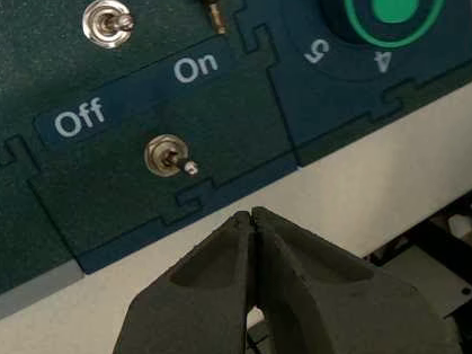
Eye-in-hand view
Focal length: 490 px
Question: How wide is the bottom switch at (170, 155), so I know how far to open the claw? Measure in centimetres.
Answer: approximately 1.7 centimetres

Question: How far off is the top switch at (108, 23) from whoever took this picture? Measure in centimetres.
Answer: approximately 17.0 centimetres

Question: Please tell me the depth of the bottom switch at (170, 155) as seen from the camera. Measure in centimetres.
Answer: approximately 19.0 centimetres

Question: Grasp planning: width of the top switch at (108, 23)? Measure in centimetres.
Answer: approximately 1.7 centimetres

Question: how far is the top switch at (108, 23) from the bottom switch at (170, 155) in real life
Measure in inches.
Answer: approximately 2.1 inches

